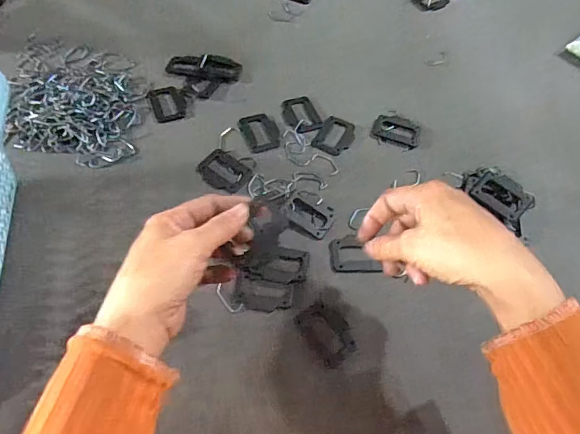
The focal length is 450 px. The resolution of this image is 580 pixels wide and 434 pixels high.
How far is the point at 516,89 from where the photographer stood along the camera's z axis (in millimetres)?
564

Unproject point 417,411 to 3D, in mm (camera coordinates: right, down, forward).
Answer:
(99, 151, 351)

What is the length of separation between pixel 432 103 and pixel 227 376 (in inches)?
15.54

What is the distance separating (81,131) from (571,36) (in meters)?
0.644

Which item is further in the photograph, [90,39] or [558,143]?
[90,39]

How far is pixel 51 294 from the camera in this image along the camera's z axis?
0.383 metres

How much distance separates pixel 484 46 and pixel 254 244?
16.80 inches

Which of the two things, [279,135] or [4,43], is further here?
[4,43]

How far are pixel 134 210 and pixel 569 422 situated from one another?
14.67 inches

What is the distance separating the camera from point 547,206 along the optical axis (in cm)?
47.3

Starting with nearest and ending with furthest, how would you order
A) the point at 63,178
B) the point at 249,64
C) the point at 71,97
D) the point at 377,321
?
the point at 377,321 → the point at 63,178 → the point at 71,97 → the point at 249,64

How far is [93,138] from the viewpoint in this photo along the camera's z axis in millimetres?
482

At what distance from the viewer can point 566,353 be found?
0.778ft

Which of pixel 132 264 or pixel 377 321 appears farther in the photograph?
pixel 377 321

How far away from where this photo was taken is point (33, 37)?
58.0 centimetres

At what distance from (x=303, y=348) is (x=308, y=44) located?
1.319 ft

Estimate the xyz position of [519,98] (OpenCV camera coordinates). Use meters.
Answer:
(0.281, -0.145, 0.553)

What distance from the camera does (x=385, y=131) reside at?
51.6 centimetres

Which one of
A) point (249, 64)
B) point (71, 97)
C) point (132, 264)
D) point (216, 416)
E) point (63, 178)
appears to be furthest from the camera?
point (249, 64)

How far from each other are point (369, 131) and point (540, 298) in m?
0.305

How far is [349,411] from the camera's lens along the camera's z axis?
1.152 feet

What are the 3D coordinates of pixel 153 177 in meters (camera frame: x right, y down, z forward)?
(-0.140, -0.041, 0.463)

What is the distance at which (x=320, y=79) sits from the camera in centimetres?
56.1
